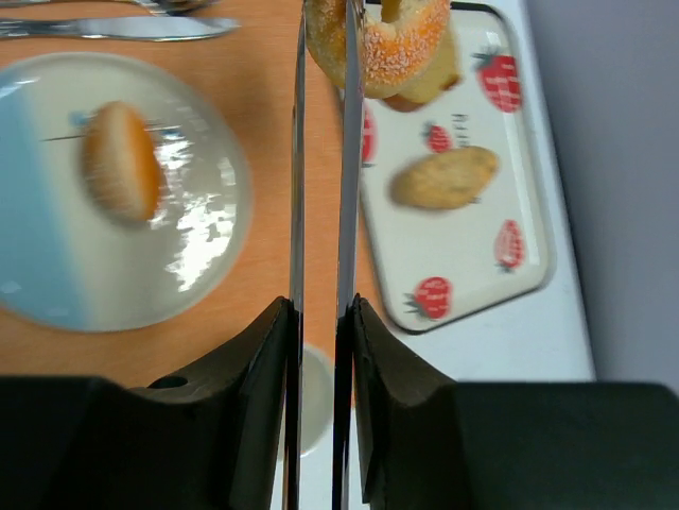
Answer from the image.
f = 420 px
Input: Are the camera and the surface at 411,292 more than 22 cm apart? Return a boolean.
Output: True
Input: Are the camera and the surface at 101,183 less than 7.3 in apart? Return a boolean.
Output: False
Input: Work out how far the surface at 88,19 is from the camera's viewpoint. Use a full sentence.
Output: Seen from the camera, the surface at 88,19 lies at a depth of 31.5 cm.
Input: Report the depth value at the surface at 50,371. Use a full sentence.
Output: The z-distance from the camera to the surface at 50,371 is 29.8 cm.
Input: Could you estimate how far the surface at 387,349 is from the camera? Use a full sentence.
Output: In camera coordinates, the surface at 387,349 has a depth of 9.7 cm.
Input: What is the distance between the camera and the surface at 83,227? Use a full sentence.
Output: The camera sees the surface at 83,227 at a depth of 30.5 cm.
